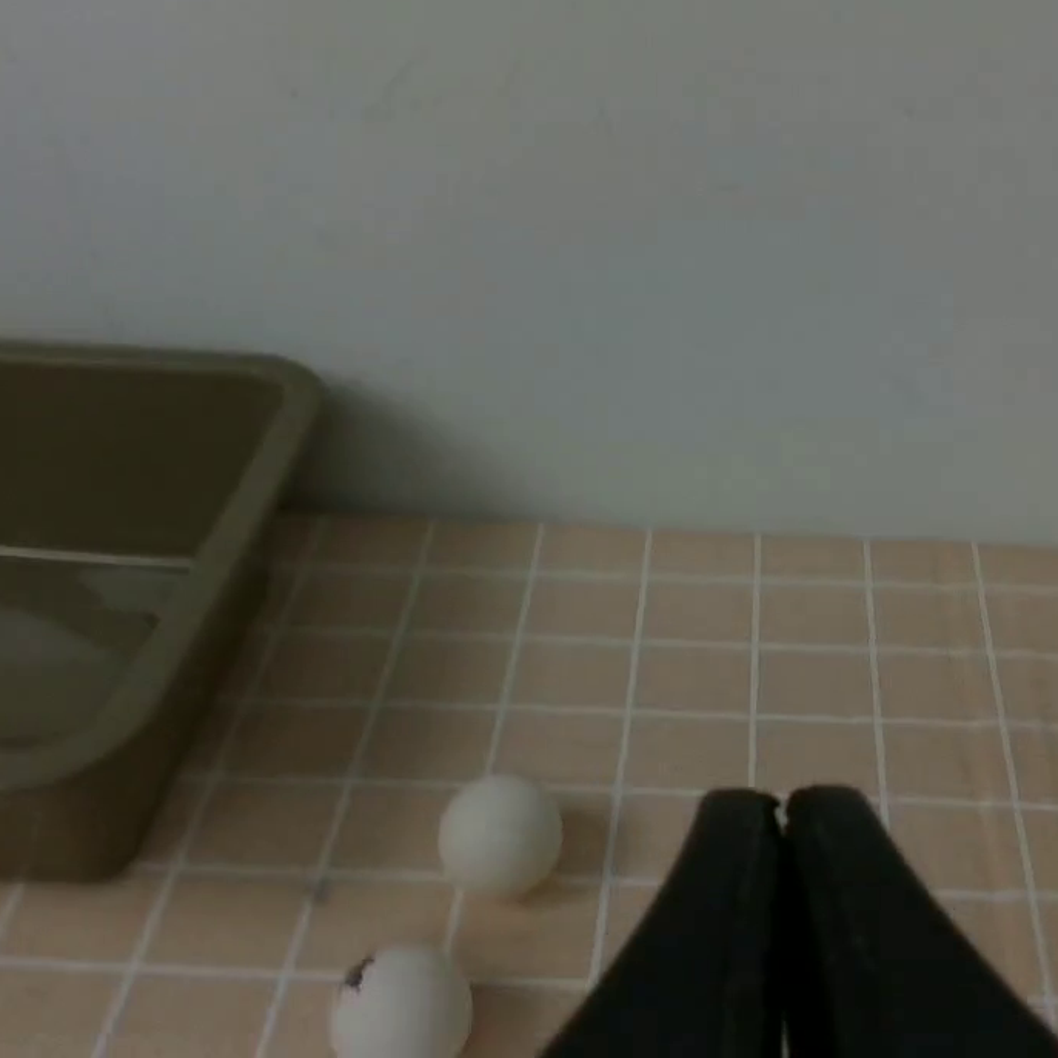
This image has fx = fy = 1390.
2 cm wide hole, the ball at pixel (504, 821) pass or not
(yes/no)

No.

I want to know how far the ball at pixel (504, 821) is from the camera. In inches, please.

Somewhere near 17.5 in.

